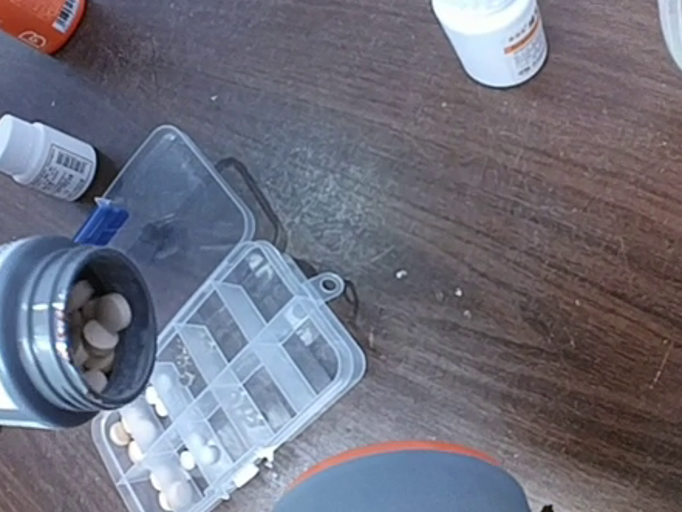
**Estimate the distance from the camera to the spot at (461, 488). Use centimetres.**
The spot at (461, 488) is at a depth of 7.3cm.

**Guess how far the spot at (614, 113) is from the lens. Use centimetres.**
Measured from the camera, the spot at (614, 113) is 15.7cm away.

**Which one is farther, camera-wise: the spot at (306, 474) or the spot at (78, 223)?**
When the spot at (306, 474) and the spot at (78, 223) are compared by camera distance, the farther is the spot at (78, 223).

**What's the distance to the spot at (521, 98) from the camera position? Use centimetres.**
Measured from the camera, the spot at (521, 98) is 17.4cm away.

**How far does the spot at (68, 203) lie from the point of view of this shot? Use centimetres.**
The camera is separated from the spot at (68, 203) by 28.3cm.

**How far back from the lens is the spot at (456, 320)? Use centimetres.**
The estimated depth of the spot at (456, 320) from the camera is 17.1cm.

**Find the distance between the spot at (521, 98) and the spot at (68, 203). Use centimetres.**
The distance of the spot at (521, 98) from the spot at (68, 203) is about 25.2cm.

